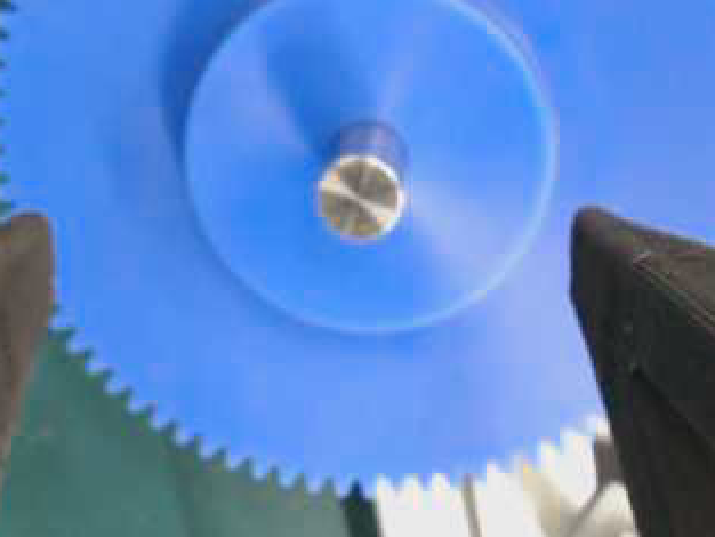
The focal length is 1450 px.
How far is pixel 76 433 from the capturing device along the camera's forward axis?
1.020ft

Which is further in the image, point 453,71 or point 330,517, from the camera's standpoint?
point 330,517

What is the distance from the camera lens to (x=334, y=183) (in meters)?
0.204

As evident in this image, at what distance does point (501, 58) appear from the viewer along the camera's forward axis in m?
0.215

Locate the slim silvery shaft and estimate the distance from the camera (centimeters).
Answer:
(359,197), 20.5 centimeters

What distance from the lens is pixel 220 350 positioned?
0.243 metres

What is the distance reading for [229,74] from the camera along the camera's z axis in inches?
8.54

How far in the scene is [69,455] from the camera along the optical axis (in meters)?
0.313

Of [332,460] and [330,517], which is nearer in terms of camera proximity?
[332,460]

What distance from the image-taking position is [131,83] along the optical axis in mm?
227

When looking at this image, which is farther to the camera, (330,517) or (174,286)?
(330,517)

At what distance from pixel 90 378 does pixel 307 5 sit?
0.122m

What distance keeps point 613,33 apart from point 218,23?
61mm

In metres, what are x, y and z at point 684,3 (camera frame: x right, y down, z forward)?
(0.050, -0.040, 0.218)

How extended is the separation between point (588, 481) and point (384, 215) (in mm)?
91

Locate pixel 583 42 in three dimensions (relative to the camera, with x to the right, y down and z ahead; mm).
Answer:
(35, -34, 220)

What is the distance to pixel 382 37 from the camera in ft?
0.700
